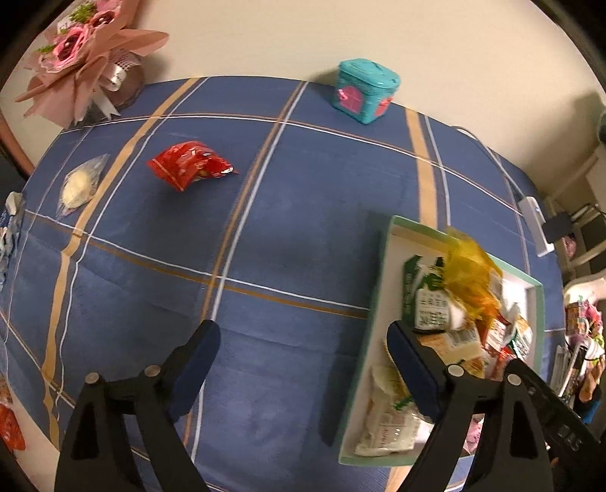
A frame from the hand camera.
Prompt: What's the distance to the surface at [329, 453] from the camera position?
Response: 15.1 centimeters

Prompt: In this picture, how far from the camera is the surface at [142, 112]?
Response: 28.2 centimeters

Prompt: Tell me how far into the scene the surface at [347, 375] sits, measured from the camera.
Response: 18.0 centimeters

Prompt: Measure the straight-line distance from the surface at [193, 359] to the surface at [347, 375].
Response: 14.8 centimeters

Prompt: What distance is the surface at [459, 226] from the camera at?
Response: 24.5 centimeters

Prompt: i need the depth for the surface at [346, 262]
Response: 21.5 centimeters

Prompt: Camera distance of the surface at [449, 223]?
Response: 24.5 centimeters

